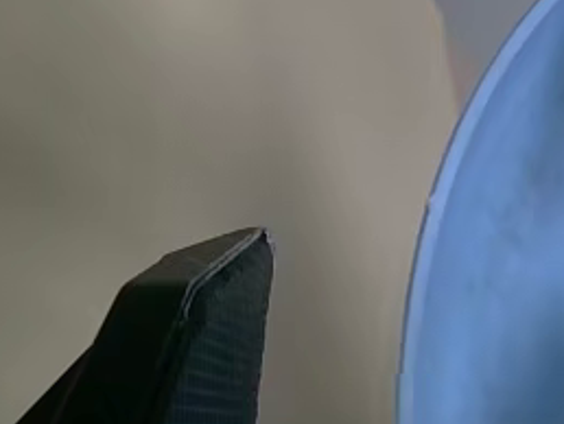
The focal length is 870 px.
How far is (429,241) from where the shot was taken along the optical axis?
10.9cm

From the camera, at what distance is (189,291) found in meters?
0.079

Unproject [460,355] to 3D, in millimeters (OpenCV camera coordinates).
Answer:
(23, 18, 109)

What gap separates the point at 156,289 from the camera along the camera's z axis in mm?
80

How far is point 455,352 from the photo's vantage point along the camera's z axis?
10.8 centimetres

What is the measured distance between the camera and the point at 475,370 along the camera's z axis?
0.110 m

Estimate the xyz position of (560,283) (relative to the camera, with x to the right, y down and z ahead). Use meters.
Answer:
(0.041, 0.010, 0.122)

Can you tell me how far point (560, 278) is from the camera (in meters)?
0.122

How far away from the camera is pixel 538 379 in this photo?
0.115m

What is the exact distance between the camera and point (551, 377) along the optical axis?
11.6 cm

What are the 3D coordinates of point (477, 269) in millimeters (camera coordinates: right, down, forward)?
(26, 8, 113)

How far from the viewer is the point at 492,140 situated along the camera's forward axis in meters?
0.116

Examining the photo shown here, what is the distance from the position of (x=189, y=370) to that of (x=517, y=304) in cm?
5.9
